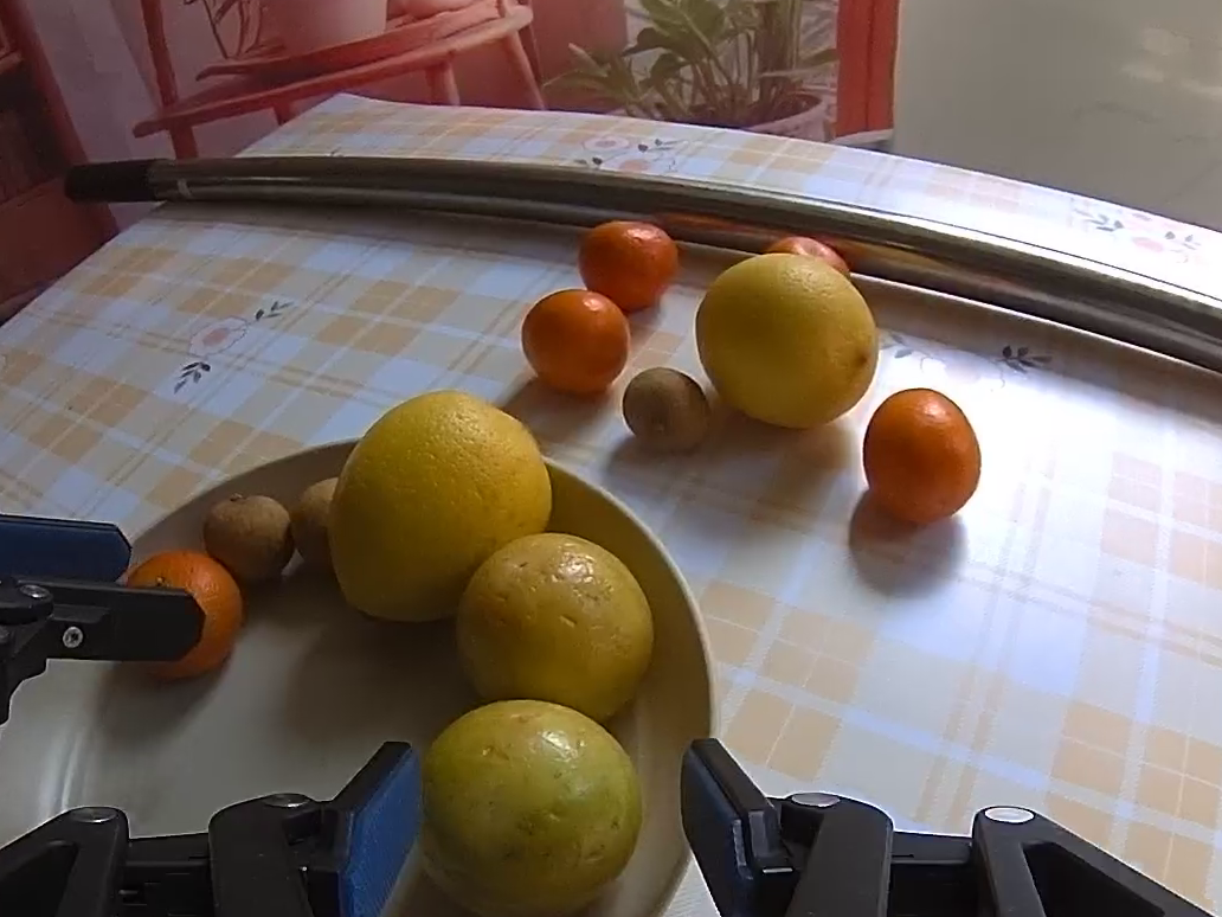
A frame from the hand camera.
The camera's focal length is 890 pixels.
How wide is the tangerine at (x=576, y=335), so I know how far to open the claw in cm?

3.7

width of the small brown fruit at (x=667, y=411) in cm?

2.8

what depth is the cream ceramic plate at
Answer in cm.

23.9

